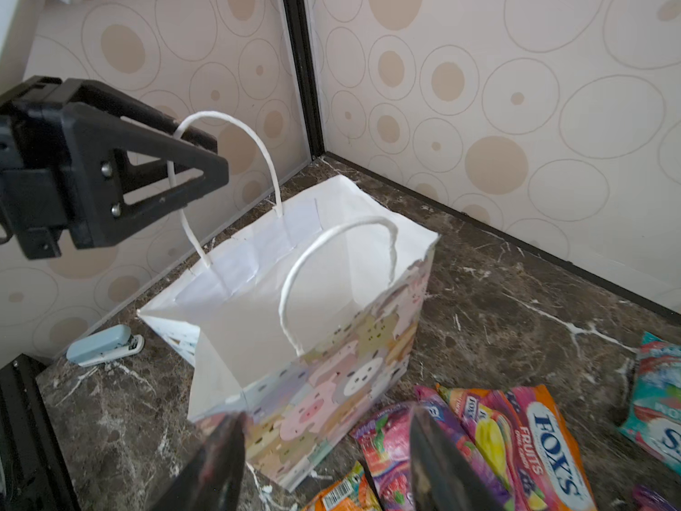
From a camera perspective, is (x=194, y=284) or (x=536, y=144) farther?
(x=536, y=144)

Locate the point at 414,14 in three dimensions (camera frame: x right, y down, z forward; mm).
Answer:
(116, -355, 483)

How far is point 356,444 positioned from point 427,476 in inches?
14.37

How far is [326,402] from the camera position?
0.281 metres

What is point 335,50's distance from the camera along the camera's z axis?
61.9 cm

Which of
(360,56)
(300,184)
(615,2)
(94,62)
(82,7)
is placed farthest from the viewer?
(300,184)

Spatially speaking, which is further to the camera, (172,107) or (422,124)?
(422,124)

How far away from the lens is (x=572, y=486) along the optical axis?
33.6cm

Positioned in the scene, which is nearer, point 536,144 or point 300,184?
point 536,144

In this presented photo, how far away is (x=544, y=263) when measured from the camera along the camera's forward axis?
534 mm

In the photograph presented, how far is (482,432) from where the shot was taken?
36.1 centimetres

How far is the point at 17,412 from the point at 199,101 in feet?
1.842

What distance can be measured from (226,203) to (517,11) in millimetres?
606

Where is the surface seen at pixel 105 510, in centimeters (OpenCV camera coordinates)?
(-29.6, 30.1, 37.3)

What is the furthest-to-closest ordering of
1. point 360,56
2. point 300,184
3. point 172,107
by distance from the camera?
point 300,184
point 360,56
point 172,107

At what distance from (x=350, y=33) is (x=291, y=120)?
23.3cm

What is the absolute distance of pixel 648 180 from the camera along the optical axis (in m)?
0.422

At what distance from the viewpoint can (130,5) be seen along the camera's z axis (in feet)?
1.390

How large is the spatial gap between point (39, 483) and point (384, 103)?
0.786 metres

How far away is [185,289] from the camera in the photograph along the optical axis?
0.783ft

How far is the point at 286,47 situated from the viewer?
646mm

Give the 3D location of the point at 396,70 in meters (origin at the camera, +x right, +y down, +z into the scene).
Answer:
(0.102, -0.317, 0.562)

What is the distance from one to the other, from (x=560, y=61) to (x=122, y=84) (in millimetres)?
625
